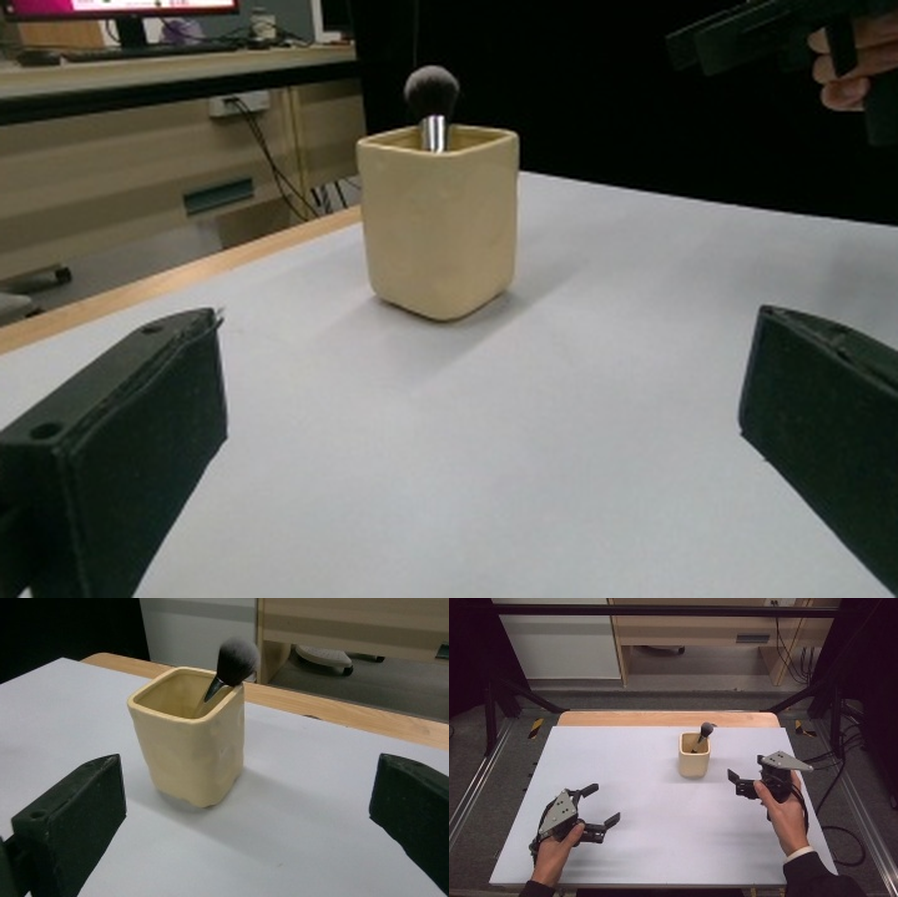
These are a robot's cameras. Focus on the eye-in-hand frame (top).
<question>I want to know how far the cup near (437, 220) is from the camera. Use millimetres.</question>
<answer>From the lens, the cup near (437, 220) is about 319 millimetres away.</answer>
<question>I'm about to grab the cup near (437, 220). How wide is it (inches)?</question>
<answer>The physical width of the cup near (437, 220) comes out to 3.9 inches.</answer>
